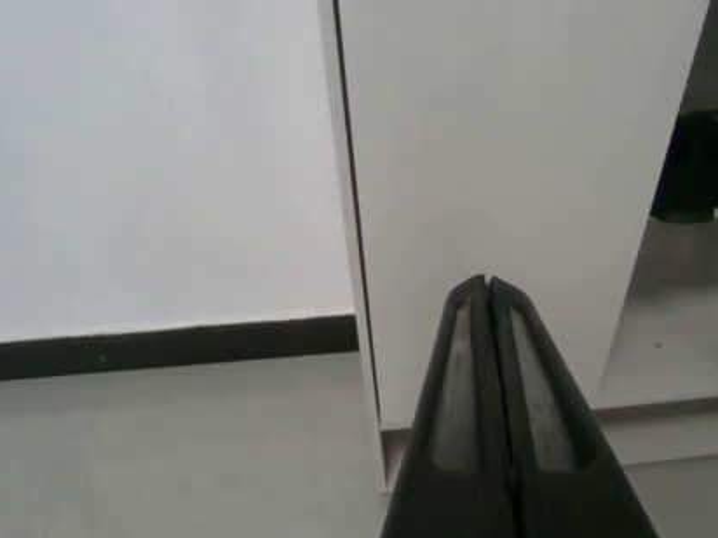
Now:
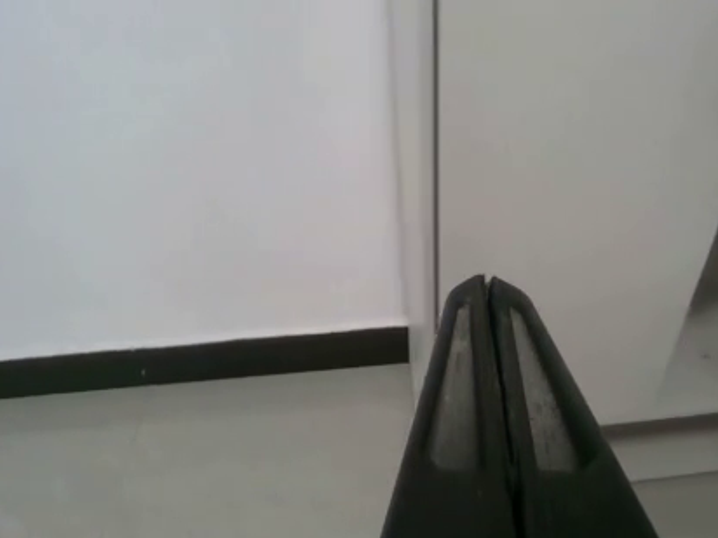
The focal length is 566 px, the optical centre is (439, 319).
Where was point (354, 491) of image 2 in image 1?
[305, 478]
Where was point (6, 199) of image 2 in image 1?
out of view
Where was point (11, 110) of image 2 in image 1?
out of view
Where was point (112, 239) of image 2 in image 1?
[61, 226]
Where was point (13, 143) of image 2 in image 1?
out of view
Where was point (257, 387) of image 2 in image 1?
[214, 374]
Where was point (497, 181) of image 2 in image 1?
[413, 167]
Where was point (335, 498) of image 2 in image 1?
[286, 485]
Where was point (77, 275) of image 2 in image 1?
[28, 262]
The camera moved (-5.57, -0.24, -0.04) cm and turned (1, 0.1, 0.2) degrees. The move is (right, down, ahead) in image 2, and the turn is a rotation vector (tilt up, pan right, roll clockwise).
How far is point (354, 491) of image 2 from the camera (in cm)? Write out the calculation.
In image 1: (305, 478)
Lens distortion: small
Corrected for the turn = (305, 478) rotated by (-1, -0.1, -0.2) degrees = (304, 489)
Parallax in x = 304 - 354 = -50 px
Pixels from centre = 304 - 439 = -135 px
Depth = (focal length * move right - pixels from centre * move ahead) / parallax = (566 * (-5.57) - (-135) * (-0.04)) / (-50) = (-3152.62 - 5.4) / (-50) = -3158.02 / (-50) = 63.2 cm
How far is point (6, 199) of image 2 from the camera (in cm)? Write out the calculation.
In image 1: out of view, so can't triangulate
Estimated depth: about 55.7 cm
